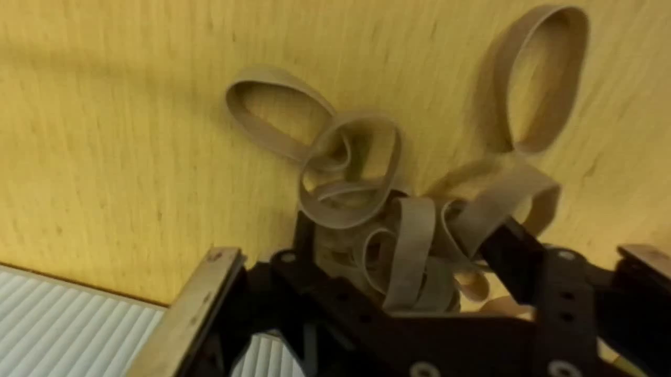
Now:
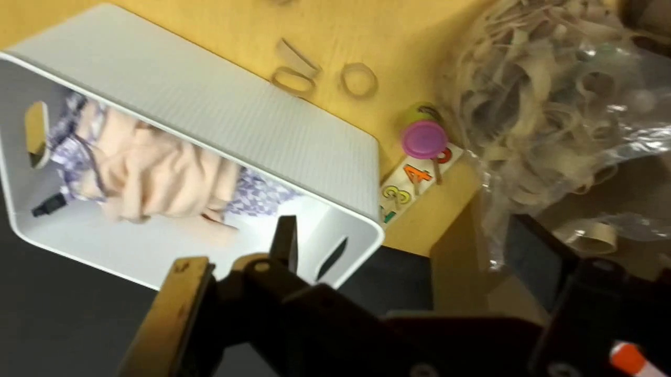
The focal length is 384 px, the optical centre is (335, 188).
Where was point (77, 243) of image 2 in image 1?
out of view
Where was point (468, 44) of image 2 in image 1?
out of view
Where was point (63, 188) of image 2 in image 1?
out of view
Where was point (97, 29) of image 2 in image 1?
out of view
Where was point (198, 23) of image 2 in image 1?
[141, 265]
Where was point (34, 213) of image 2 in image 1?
out of view
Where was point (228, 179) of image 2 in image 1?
out of view
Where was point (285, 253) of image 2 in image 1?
on the gripper
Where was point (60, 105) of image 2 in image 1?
out of view
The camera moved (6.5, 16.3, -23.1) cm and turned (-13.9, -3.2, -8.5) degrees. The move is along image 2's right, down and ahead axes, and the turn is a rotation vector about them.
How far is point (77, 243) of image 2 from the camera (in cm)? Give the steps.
Match in image 1: out of view, so can't triangulate
Depth: about 49.6 cm
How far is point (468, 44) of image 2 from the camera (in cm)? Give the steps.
Match in image 1: out of view, so can't triangulate
Depth: about 34.1 cm
